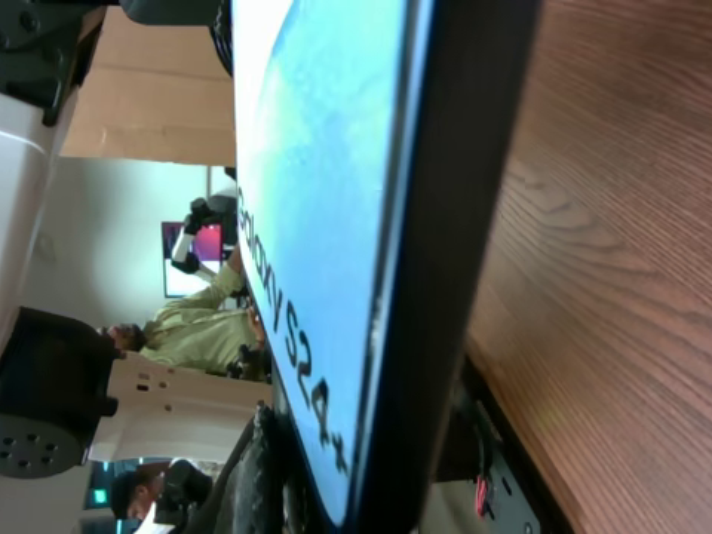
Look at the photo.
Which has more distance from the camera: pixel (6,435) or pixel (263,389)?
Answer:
Pixel (263,389).
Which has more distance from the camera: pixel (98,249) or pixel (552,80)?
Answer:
Pixel (98,249).
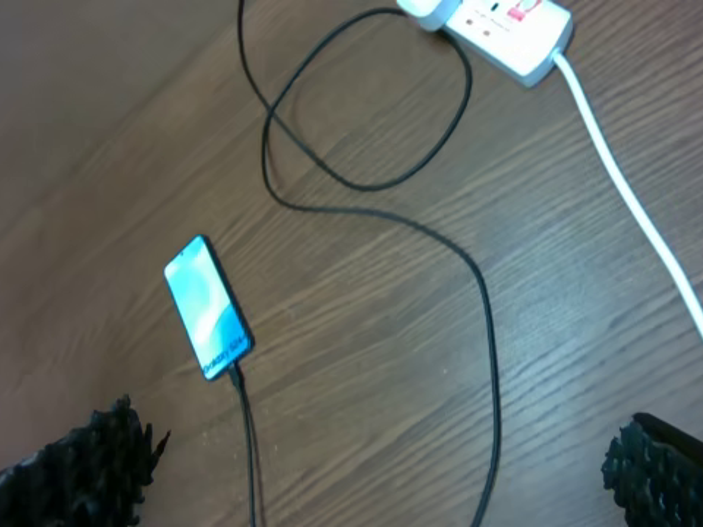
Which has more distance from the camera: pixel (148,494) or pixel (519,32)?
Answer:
Pixel (148,494).
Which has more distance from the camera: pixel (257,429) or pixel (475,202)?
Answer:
Pixel (257,429).
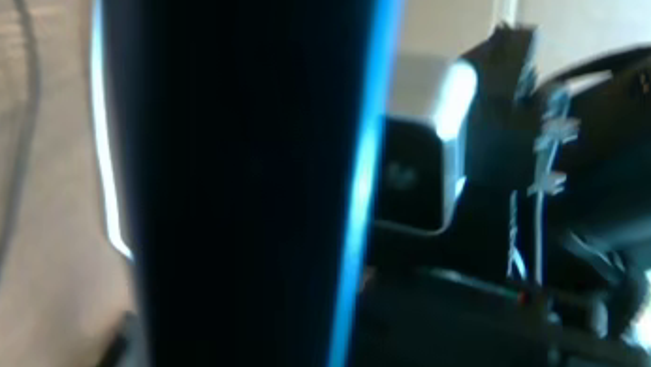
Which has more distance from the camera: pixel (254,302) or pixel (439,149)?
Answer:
Pixel (439,149).
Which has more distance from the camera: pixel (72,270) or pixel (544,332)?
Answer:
Pixel (72,270).
